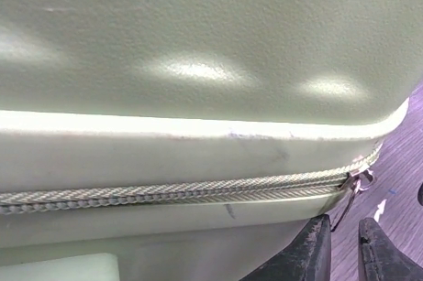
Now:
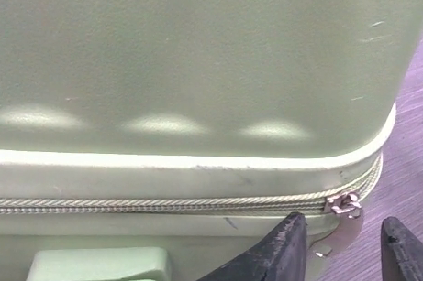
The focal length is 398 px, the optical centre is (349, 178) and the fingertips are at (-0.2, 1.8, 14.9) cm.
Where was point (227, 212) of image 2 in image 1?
[236, 198]
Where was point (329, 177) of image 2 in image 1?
[364, 148]
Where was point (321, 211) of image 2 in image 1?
[339, 188]
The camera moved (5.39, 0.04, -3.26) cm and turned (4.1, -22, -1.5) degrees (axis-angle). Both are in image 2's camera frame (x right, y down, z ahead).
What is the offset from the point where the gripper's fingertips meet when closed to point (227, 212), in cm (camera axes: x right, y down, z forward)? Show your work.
In image 1: (236, 198)
Lens distortion: small
Without the rotation = (236, 198) rotated by (-4.1, 22, 1.5) degrees = (391, 225)
Disparity in x = 391 − 227 = 164 px
Pixels from centre = 391 − 349 = 42 px
Depth = (focal length × move right − pixels from centre × move ahead) ÷ disparity = (398 × 5.39 − 42 × (-3.26)) ÷ 164 = (2145.22 − (-136.92)) ÷ 164 = 2282.14 ÷ 164 = 13.9 cm
Right of the camera = (x − centre x) × depth ÷ focal length = (227 − 349) × 13.9 ÷ 398 = -4.3 cm
Down from the camera = (y − centre y) × depth ÷ focal length = (212 − 178) × 13.9 ÷ 398 = 1.2 cm
Offset = (right, down, depth) − fingertips = (-4.3, 1.2, 13.9) − (-0.2, 1.8, 14.9) = (-4.1, -0.6, -1.0) cm
If I closed now, would that point be between the fingertips? maybe
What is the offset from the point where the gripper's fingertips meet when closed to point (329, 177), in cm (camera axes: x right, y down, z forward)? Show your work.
In image 1: (364, 148)
Lens distortion: small
Without the rotation = (364, 148) rotated by (-4.1, 22, 1.5) degrees = (528, 178)
Disparity in x = 528 − 329 = 199 px
Pixels from centre = 528 − 349 = 179 px
Depth = (focal length × move right − pixels from centre × move ahead) ÷ disparity = (398 × 5.39 − 179 × (-3.26)) ÷ 199 = (2145.22 − (-583.54)) ÷ 199 = 2728.76 ÷ 199 = 13.7 cm
Right of the camera = (x − centre x) × depth ÷ focal length = (329 − 349) × 13.7 ÷ 398 = -0.7 cm
Down from the camera = (y − centre y) × depth ÷ focal length = (177 − 178) × 13.7 ÷ 398 = 0.0 cm
Offset = (right, down, depth) − fingertips = (-0.7, 0.0, 13.7) − (-0.2, 1.8, 14.9) = (-0.5, -1.8, -1.2) cm
If I closed now, would that point be between the fingertips? no
